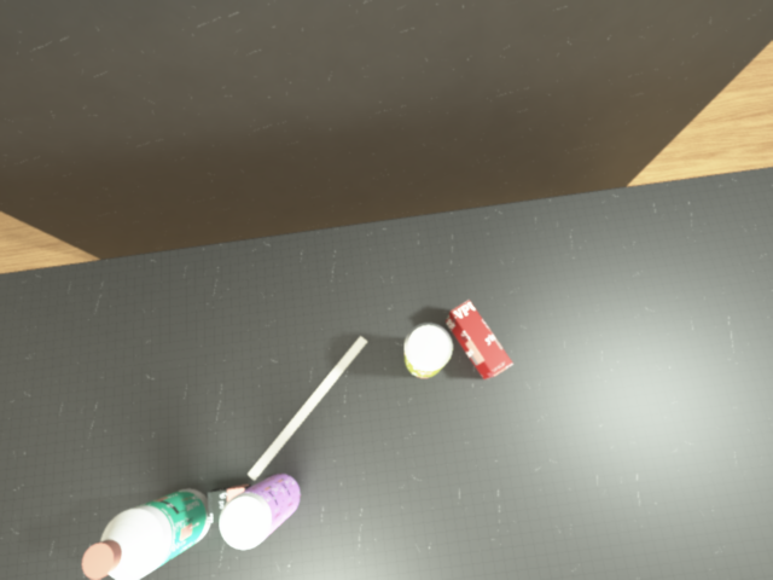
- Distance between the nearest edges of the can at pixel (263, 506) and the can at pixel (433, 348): 0.208 metres
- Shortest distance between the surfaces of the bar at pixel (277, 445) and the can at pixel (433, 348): 0.057 metres
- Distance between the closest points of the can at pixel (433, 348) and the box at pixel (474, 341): 0.028 metres
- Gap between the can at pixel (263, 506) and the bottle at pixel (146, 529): 0.067 metres
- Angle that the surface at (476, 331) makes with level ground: 0 degrees
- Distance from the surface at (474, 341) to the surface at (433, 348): 0.085 metres
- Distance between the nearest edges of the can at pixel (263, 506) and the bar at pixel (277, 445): 0.013 metres
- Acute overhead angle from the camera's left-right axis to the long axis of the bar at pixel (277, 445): 51 degrees
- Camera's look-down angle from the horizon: 75 degrees
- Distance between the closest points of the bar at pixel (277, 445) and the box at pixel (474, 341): 0.116 metres
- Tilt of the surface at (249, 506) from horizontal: 0 degrees
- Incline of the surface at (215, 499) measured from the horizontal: 0 degrees
